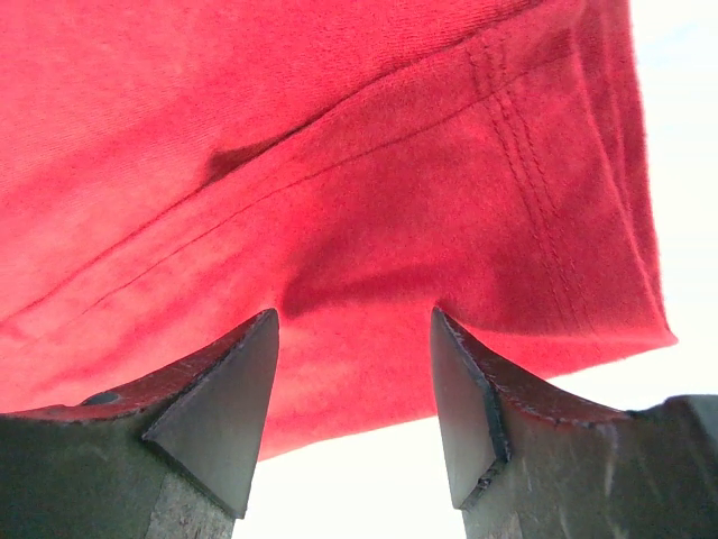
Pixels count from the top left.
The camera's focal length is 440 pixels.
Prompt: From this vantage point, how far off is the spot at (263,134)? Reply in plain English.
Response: In this image, the depth of the spot at (263,134) is roughly 121 millimetres.

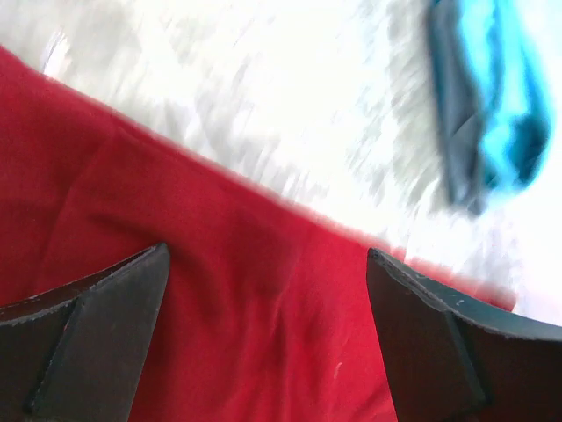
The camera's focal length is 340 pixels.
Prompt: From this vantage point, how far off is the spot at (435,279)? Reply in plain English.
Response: In this image, the depth of the spot at (435,279) is roughly 350 millimetres.

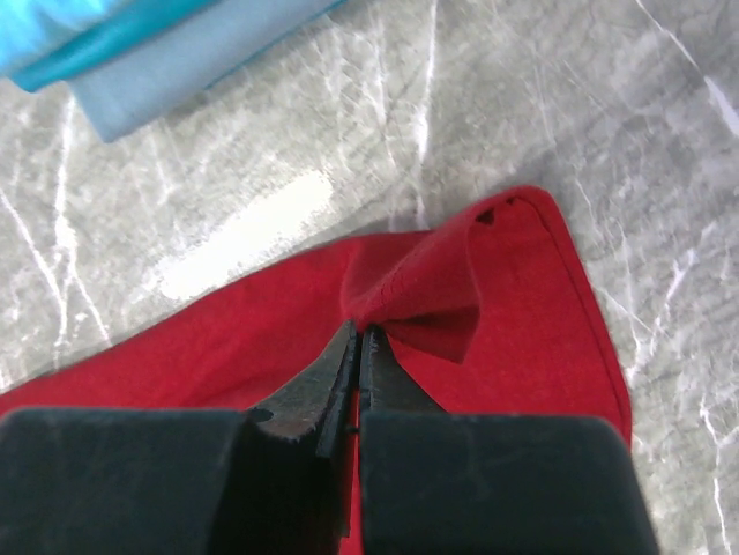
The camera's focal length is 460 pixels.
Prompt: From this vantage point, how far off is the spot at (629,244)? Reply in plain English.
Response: In this image, the depth of the spot at (629,244) is roughly 223 millimetres.

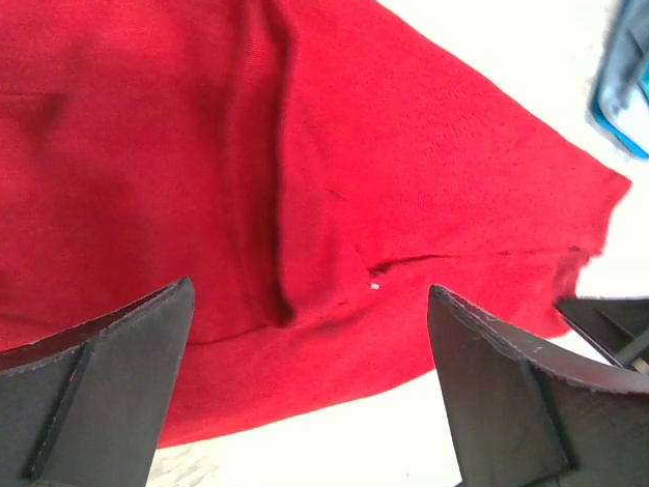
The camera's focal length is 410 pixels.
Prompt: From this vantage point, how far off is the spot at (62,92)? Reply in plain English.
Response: In this image, the depth of the spot at (62,92) is roughly 145 millimetres.

